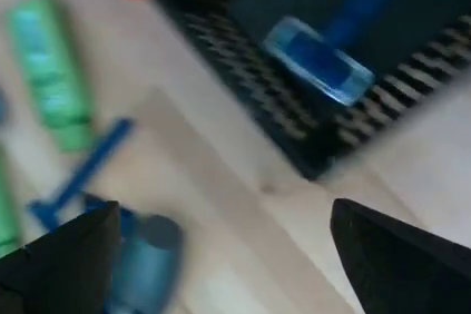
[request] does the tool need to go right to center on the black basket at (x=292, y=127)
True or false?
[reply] True
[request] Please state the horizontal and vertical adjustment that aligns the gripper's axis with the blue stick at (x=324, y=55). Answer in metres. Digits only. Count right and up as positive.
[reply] 0.048, 0.042
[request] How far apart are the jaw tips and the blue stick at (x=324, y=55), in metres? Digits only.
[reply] 0.104
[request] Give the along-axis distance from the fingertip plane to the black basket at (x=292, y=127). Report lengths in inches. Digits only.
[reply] 2.2
